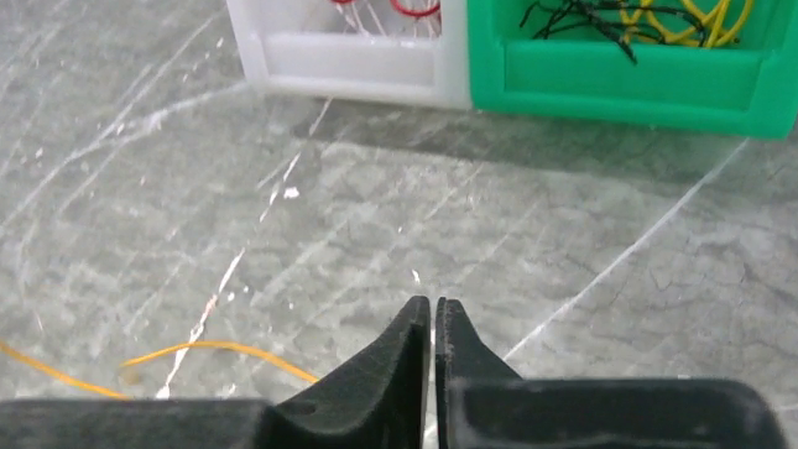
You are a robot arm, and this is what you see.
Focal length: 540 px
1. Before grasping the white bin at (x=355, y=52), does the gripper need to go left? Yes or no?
Yes.
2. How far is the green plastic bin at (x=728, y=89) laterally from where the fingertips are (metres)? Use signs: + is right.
+0.101
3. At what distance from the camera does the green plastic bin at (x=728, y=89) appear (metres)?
0.186
